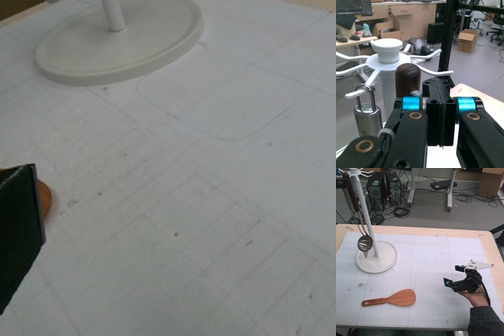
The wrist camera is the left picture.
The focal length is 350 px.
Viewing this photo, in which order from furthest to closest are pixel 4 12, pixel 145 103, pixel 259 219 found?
pixel 4 12
pixel 145 103
pixel 259 219

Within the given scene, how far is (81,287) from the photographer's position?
20.5 cm

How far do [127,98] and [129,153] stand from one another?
0.256 feet

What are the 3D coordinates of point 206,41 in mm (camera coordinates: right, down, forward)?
(43, -141, 383)

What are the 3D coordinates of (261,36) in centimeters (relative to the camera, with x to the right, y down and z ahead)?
(9.9, -14.1, 36.8)

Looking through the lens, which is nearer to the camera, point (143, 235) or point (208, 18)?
point (143, 235)

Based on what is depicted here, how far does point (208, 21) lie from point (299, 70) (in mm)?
153

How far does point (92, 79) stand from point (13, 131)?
9.2 centimetres

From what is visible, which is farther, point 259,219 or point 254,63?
point 254,63

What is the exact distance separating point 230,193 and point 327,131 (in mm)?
90

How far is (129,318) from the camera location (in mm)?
186

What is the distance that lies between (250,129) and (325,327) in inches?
5.90

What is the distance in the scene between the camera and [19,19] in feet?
1.81

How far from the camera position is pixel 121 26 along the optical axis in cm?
41.4

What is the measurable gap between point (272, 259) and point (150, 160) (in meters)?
0.12

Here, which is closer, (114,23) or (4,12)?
(114,23)

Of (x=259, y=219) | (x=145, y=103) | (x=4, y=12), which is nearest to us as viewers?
(x=259, y=219)

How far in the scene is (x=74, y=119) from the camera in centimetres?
32.6

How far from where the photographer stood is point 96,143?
0.965ft

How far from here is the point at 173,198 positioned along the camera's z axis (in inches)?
9.35

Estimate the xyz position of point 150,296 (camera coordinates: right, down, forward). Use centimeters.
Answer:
(-1.0, 7.1, 19.3)

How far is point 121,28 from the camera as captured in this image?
0.41m

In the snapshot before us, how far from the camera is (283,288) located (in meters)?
0.18
